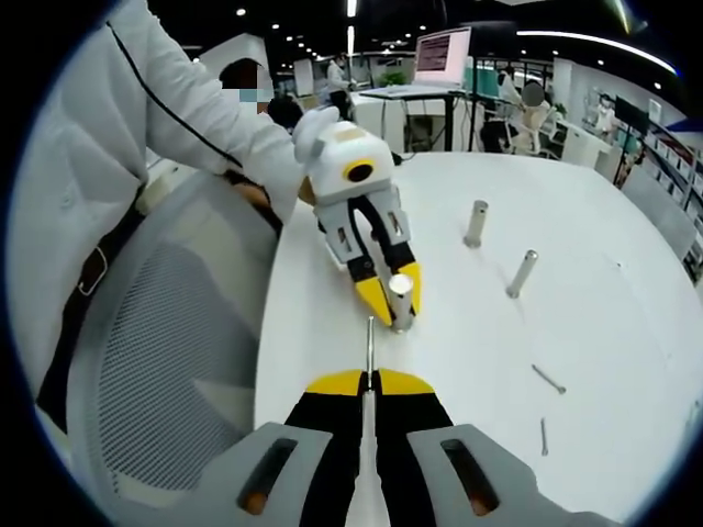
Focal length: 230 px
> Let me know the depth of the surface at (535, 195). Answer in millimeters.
382
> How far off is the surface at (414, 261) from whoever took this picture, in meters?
0.212
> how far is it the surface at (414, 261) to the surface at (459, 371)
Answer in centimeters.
11.1
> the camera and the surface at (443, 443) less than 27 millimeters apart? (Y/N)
N
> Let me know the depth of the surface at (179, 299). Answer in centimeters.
18.9
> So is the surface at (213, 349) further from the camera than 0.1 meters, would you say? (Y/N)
Y
